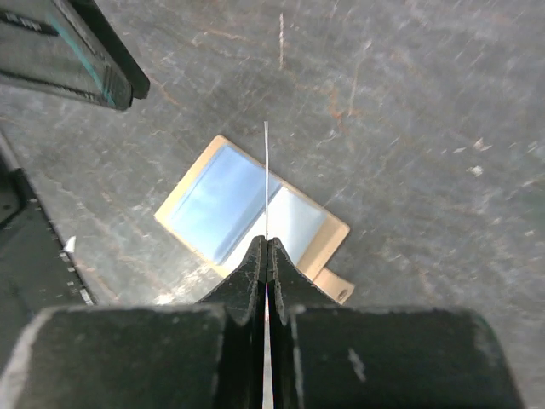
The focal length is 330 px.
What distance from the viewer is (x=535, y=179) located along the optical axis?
27.8 cm

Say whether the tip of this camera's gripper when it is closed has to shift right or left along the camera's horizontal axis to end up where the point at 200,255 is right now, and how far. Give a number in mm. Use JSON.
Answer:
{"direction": "left", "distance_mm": 64}

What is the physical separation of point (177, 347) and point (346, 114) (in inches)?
12.50

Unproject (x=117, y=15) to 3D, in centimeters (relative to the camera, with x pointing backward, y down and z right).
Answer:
(-40.3, -23.2, -18.7)

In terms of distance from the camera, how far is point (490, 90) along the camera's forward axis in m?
0.302

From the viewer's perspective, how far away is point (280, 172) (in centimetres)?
32.0

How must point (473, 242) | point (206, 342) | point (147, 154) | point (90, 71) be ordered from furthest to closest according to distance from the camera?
point (147, 154), point (473, 242), point (90, 71), point (206, 342)

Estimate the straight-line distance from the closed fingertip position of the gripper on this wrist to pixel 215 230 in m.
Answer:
0.168

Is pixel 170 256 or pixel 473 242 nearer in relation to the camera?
pixel 473 242

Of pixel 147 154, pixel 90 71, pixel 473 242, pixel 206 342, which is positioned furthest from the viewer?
pixel 147 154

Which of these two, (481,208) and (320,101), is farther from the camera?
(320,101)

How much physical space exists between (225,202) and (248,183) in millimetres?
28

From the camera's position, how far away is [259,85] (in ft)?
1.133

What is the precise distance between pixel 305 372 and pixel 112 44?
0.758ft

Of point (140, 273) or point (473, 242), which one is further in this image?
point (140, 273)

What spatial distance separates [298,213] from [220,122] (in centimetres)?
12.8

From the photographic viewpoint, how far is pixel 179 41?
0.377 m

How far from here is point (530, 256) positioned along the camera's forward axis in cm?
26.6

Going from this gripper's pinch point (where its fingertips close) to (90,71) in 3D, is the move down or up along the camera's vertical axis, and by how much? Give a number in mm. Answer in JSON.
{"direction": "up", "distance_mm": 74}

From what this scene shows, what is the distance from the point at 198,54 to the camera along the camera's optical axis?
1.208 feet

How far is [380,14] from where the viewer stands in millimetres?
340

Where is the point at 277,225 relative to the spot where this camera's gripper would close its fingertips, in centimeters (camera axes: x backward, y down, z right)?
(-15.0, 0.0, 0.8)

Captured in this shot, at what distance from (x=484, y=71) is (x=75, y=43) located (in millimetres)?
333

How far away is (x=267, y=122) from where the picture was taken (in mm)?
334

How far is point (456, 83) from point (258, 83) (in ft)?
0.624

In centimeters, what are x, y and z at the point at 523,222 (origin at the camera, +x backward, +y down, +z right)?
(-27.2, 1.4, 20.8)

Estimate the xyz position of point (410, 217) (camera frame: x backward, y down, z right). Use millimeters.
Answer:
(-289, 10, 121)
